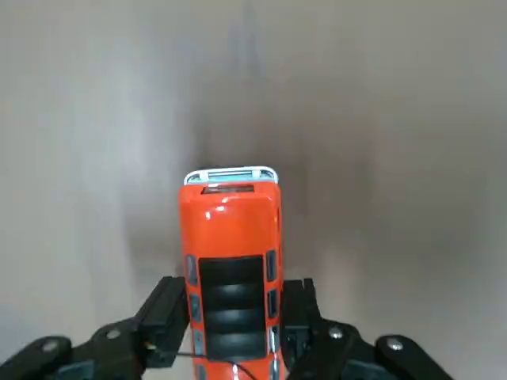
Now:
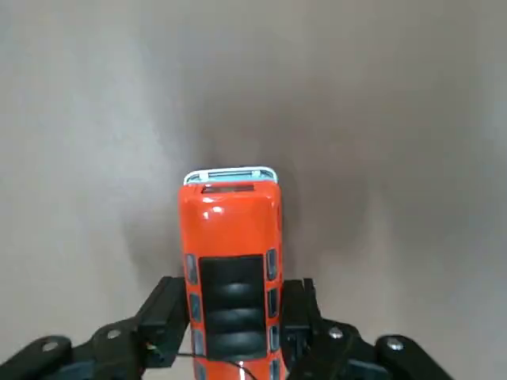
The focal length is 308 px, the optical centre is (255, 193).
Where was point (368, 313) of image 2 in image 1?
out of view
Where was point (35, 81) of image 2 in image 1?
[111, 305]
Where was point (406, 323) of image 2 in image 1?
out of view
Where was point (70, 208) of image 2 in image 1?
out of view
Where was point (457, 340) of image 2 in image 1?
out of view
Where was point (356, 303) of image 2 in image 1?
out of view
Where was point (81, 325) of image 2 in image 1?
out of view
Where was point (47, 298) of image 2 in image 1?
out of view
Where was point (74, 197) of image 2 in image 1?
out of view
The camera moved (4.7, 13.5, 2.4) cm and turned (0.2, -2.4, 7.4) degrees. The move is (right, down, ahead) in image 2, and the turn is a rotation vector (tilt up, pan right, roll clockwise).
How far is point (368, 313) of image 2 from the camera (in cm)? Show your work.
Match in image 1: out of view, so can't triangulate
Depth by eye: about 20.1 cm
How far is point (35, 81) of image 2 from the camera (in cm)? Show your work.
Match in image 1: (111, 305)
Lens distortion: small
Corrected for the turn = (111, 305) rotated by (-0.2, 2.4, -7.4) degrees = (142, 321)
Disparity in y = 321 - 81 = 240 px
Pixels from centre = 321 - 193 = 128 px
Depth = (focal length * move down - pixels from centre * move ahead) / disparity = (308 * 13.5 - 128 * 2.4) / 240 = (4158 - 307.2) / 240 = 3850.8 / 240 = 16.0 cm
